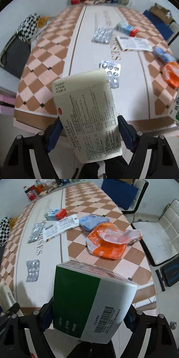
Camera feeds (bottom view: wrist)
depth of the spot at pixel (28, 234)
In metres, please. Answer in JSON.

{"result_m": 0.315}

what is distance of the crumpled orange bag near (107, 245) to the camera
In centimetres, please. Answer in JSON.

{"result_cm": 21.1}

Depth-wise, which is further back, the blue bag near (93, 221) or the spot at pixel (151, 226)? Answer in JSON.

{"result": "spot at pixel (151, 226)"}

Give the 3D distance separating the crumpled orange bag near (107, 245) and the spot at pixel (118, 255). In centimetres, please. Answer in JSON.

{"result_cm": 3.8}

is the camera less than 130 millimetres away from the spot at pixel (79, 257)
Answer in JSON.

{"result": false}

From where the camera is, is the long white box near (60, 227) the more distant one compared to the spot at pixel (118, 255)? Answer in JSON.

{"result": true}

